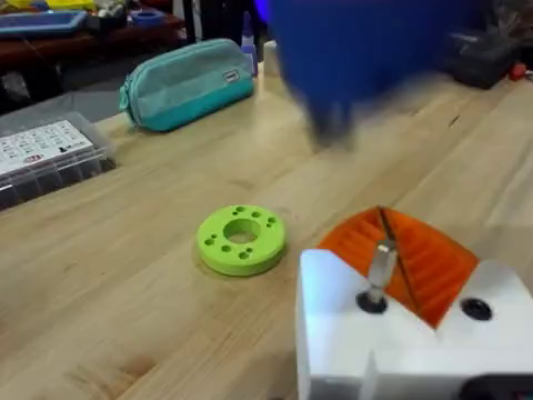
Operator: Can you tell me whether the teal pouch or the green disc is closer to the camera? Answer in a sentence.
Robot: Of the green disc and the teal pouch, the one nearer the lens is the green disc.
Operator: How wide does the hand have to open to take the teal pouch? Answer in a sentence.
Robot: Measured across, the teal pouch comes to 10.4 centimetres.
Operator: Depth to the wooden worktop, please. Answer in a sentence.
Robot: Measured from the camera, the wooden worktop is 35.0 centimetres away.
